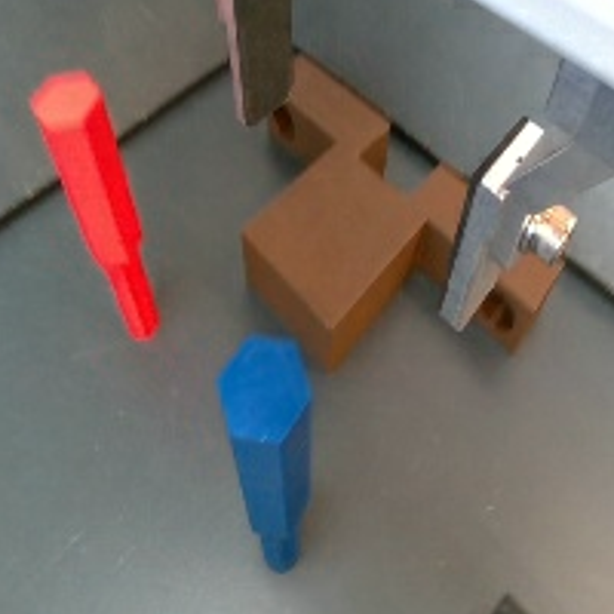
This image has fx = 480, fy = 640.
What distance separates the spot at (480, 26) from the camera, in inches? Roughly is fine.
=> 11in.
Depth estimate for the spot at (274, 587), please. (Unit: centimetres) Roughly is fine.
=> 19cm.
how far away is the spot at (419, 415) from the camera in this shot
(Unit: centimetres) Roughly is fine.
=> 22cm.
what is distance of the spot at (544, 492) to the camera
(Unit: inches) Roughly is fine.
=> 8in.
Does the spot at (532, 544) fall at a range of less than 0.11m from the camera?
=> No.
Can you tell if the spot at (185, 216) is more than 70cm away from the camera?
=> No.
